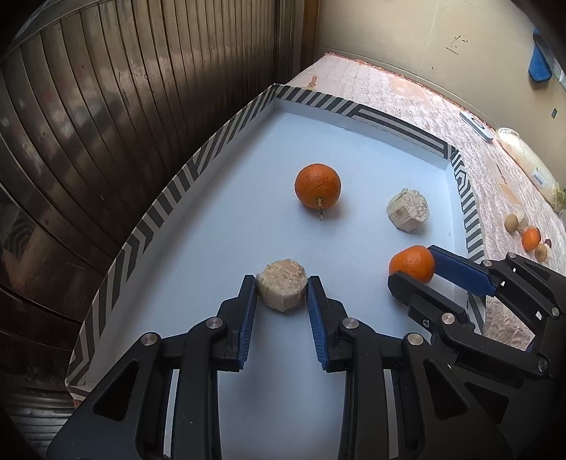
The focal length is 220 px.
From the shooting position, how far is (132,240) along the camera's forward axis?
0.345 feet

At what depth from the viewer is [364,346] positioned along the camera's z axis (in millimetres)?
65

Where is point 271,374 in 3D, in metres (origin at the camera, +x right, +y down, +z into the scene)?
(-0.005, 0.081, 0.104)

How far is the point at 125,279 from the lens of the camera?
0.345ft

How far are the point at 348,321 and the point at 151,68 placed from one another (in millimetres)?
304

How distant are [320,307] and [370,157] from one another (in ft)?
0.55

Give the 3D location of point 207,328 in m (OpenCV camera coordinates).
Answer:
(-0.028, 0.037, 0.075)

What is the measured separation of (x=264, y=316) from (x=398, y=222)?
12.0 centimetres

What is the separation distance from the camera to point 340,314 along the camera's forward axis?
8.8cm

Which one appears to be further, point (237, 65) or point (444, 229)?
point (237, 65)

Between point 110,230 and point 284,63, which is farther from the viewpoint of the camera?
point 284,63

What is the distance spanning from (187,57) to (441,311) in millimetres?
374

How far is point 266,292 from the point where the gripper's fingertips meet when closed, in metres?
0.02

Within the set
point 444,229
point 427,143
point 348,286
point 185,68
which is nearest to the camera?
point 348,286

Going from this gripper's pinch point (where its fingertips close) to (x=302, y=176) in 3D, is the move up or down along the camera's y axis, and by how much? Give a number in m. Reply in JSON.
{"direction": "up", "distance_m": 0.071}

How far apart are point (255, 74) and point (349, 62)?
0.24 m

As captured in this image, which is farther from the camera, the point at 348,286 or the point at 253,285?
the point at 348,286

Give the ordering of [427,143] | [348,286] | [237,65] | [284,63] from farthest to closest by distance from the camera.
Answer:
[284,63]
[237,65]
[427,143]
[348,286]

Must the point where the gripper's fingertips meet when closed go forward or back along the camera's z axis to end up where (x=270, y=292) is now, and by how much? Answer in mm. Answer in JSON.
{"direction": "back", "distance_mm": 18}

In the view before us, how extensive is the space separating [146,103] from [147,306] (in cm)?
22.9

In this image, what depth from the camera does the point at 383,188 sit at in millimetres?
176

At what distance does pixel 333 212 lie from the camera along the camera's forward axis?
16.1 cm

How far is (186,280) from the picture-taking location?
0.13 m

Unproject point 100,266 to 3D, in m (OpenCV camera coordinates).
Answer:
(-0.218, 0.043, 0.196)

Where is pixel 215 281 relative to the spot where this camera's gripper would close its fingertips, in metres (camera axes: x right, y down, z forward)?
(-0.041, -0.003, 0.001)

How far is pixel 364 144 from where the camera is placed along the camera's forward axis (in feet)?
0.68

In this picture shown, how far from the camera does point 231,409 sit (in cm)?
9.2
